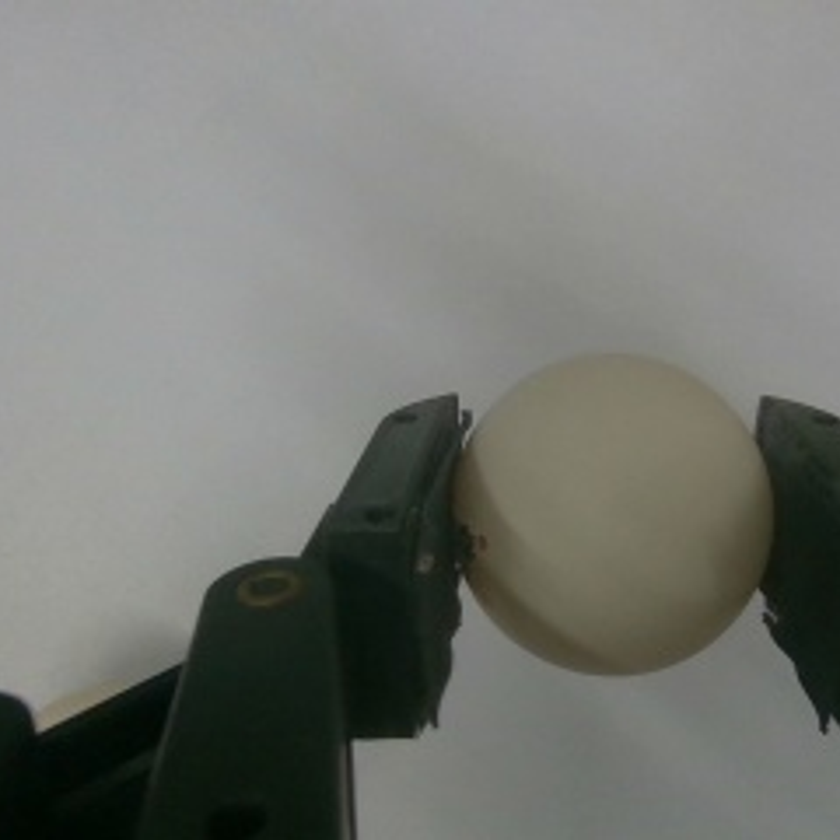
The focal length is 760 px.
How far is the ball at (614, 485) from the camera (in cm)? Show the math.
True span: about 3.8 cm
Opposite edges: (614, 355), (614, 673)
Apparent span = 673 - 355 = 318 px
Depth = focal length * true span / apparent span = 760 * 3.8 / 318 = 9.1 cm
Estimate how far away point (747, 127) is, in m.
0.235
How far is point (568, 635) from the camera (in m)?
0.087
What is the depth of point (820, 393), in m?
0.215
